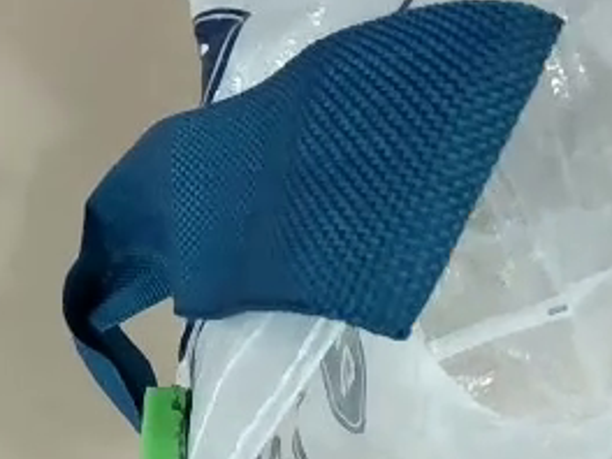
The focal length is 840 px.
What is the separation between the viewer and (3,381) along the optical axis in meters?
0.341

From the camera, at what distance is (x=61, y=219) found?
13.56 inches

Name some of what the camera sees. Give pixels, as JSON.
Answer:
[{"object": "navy strap", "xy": [330, 177]}, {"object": "shopping bag", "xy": [580, 61]}]

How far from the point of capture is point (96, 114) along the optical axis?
0.347 metres

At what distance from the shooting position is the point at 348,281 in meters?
0.104

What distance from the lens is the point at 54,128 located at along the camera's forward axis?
34.2 centimetres

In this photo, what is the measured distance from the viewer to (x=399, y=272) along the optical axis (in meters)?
0.103

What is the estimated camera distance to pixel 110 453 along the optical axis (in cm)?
35.3

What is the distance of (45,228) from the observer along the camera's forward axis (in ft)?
1.125

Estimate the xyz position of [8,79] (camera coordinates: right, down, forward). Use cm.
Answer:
(-12.5, -6.3, 33.6)
